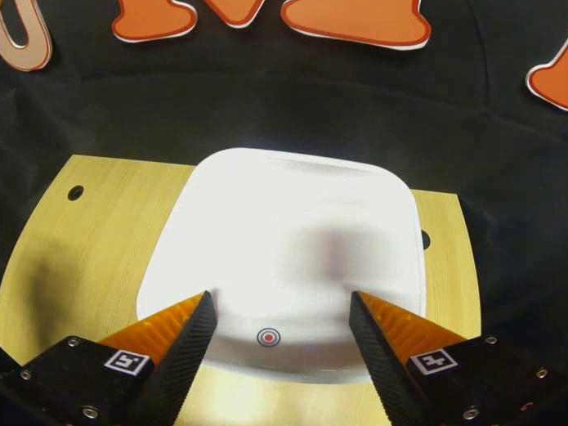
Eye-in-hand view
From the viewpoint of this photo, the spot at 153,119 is 363 mm away.
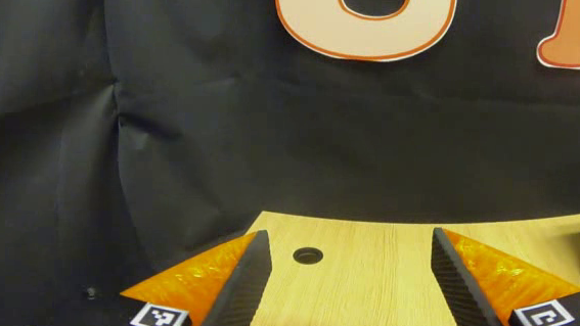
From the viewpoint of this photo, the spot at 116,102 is 493 mm away.
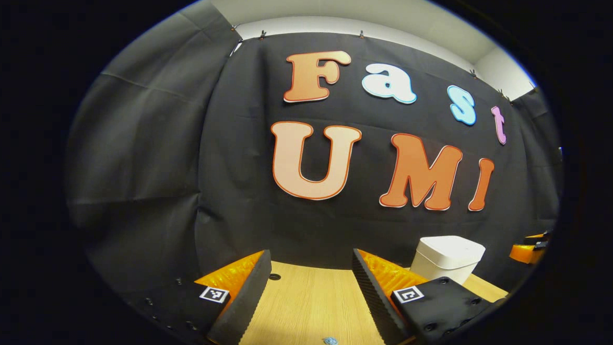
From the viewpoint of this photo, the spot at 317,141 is 657 mm away.
